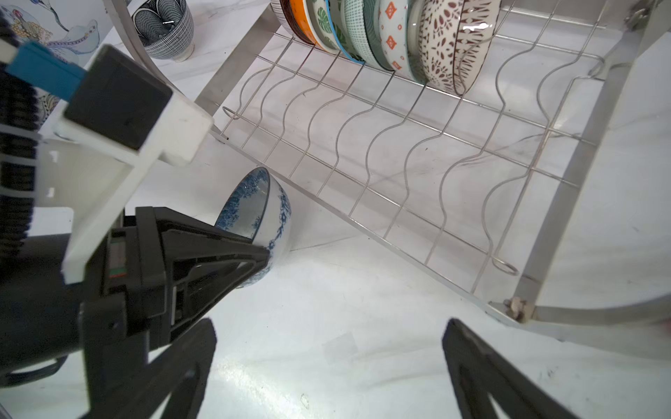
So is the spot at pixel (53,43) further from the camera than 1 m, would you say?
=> nope
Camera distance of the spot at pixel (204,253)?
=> The distance between the lens and the spot at pixel (204,253) is 0.141 m.
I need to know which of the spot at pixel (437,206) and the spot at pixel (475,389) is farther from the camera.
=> Between the spot at pixel (437,206) and the spot at pixel (475,389), the one lying at greater depth is the spot at pixel (437,206).
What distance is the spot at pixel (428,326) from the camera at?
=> The spot at pixel (428,326) lies at roughly 0.215 m from the camera.
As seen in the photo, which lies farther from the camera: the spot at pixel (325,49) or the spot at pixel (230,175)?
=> Of the spot at pixel (325,49) and the spot at pixel (230,175), the more remote from the camera is the spot at pixel (230,175).
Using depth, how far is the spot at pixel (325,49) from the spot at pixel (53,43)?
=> The distance of the spot at pixel (325,49) from the spot at pixel (53,43) is about 0.628 m.
